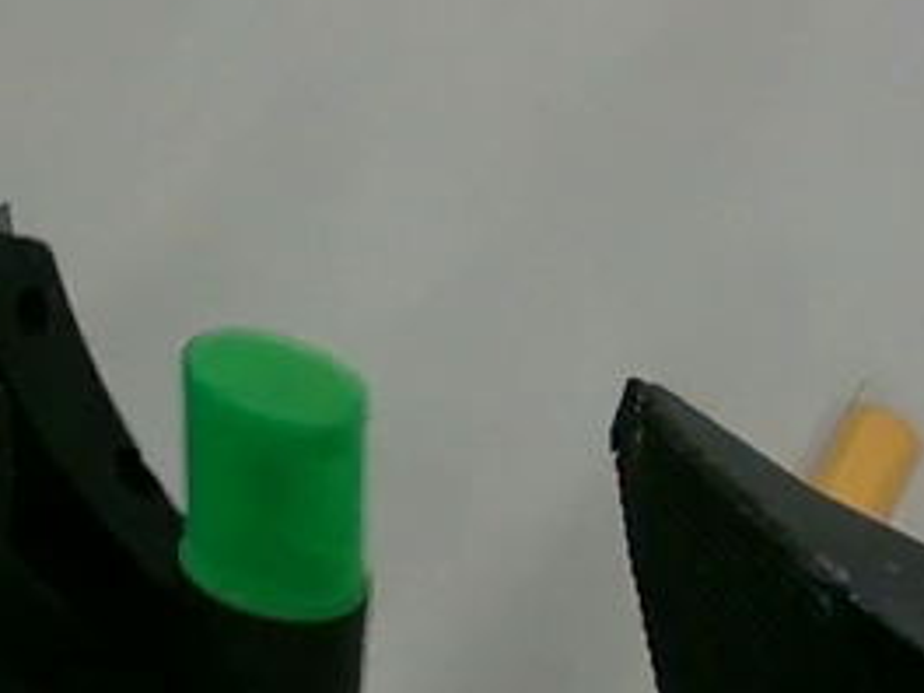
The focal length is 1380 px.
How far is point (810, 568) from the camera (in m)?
0.094
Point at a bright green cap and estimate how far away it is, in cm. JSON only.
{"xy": [274, 407], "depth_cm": 16.6}
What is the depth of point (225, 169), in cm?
55.3
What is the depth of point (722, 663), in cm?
11.0
